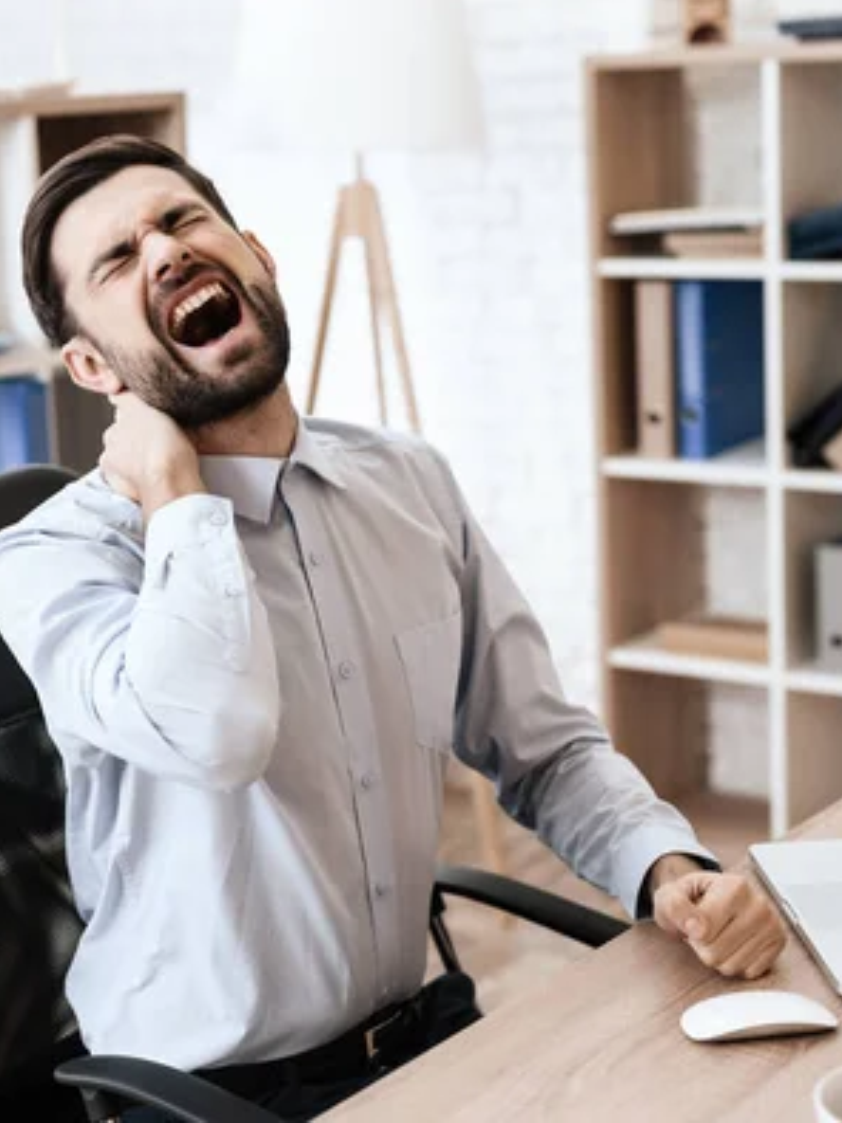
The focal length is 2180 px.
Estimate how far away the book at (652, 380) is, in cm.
404.3
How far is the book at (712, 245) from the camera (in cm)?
392.6
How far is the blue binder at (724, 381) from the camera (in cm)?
403.5
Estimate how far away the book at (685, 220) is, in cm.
395.0
